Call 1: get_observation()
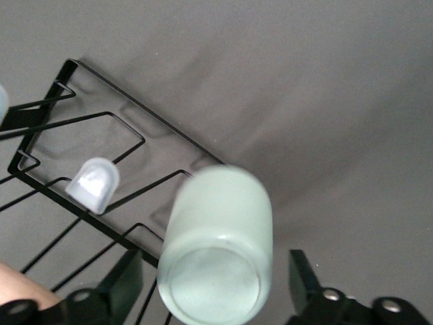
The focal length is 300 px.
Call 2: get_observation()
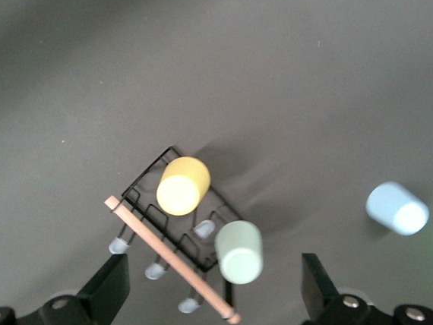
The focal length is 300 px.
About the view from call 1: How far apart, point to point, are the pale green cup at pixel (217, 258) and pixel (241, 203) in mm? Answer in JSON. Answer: {"estimate_mm": 35}
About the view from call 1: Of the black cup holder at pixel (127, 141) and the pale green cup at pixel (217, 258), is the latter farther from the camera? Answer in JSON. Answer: {"estimate": false}
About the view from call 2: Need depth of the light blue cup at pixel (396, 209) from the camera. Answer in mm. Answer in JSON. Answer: {"estimate_mm": 486}
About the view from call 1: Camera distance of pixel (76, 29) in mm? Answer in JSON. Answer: {"estimate_mm": 272}
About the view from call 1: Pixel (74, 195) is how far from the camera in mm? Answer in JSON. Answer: {"estimate_mm": 142}
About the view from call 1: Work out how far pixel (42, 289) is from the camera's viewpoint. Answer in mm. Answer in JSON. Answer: {"estimate_mm": 138}
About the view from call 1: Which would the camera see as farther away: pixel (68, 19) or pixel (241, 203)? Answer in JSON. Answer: {"estimate": "pixel (68, 19)"}
